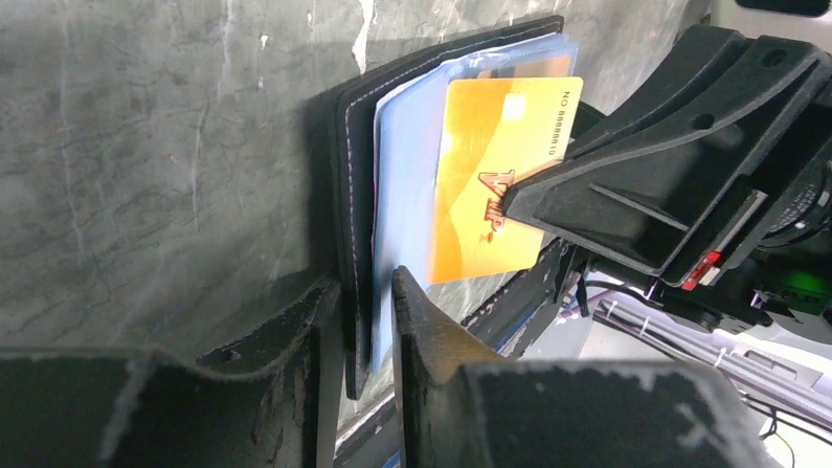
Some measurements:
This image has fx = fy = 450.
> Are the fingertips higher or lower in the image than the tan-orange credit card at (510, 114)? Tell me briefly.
The fingertips are lower in the image.
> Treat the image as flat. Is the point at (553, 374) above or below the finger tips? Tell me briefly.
In the image, the point at (553, 374) is below the finger tips.
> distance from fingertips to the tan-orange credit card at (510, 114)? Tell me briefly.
The distance separating the tan-orange credit card at (510, 114) from the fingertips is 7.6 centimetres.
